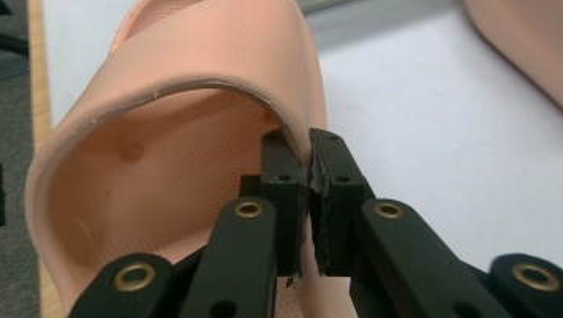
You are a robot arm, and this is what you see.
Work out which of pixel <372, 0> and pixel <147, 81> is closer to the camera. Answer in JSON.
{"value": "pixel <147, 81>"}
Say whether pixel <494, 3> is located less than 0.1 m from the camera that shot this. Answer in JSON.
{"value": false}
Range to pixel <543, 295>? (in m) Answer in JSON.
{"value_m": 0.055}
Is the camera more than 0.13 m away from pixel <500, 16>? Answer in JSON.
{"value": true}
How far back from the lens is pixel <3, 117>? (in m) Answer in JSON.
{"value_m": 1.027}
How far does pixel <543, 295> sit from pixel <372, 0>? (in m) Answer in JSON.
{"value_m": 0.265}
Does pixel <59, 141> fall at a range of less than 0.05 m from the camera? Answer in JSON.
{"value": false}
